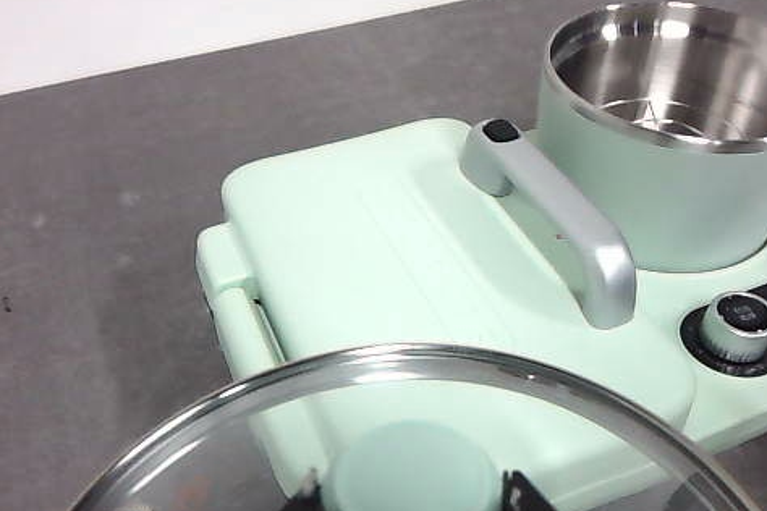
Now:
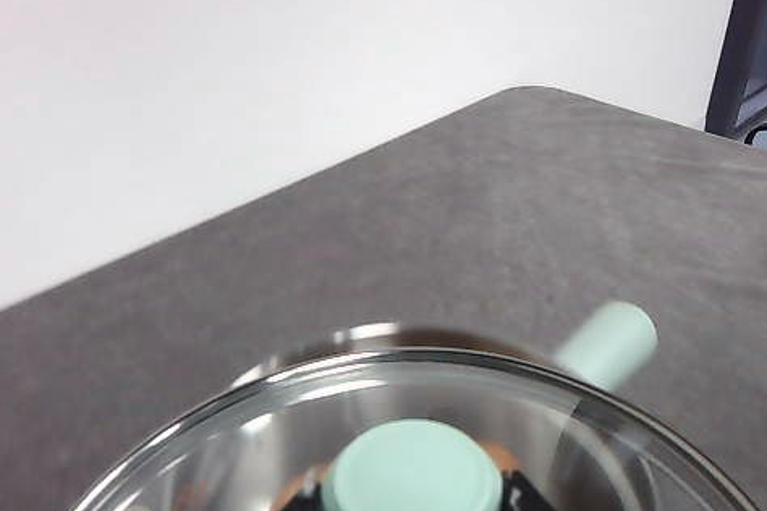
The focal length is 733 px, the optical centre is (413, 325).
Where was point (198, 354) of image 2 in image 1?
[521, 67]
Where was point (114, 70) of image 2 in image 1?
out of view
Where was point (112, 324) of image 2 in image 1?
[464, 38]
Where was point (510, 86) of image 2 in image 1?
out of view
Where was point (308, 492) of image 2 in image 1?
on the gripper
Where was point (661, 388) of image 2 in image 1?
out of view
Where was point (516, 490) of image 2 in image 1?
on the gripper
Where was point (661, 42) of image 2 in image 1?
out of view
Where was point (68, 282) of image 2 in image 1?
[435, 8]
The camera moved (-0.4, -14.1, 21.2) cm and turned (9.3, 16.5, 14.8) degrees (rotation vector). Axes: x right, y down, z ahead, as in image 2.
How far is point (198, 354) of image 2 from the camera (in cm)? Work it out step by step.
In image 1: (521, 67)
Lens distortion: small
Without the rotation = (521, 67) rotated by (-9.3, -16.5, -14.8) degrees = (258, 201)
Disparity in y = 201 - 354 = -153 px
Pixels from centre = 201 - 325 = -124 px
Depth = (focal length * move down - pixels from centre * move ahead) / disparity = (733 * (-14.1) - (-124) * 21.2) / (-153) = (-10335.3 - (-2628.8)) / (-153) = -7706.5 / (-153) = 50.4 cm
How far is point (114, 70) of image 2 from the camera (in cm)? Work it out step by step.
In image 1: out of view, so can't triangulate
Depth by eye ≈ 54.1 cm
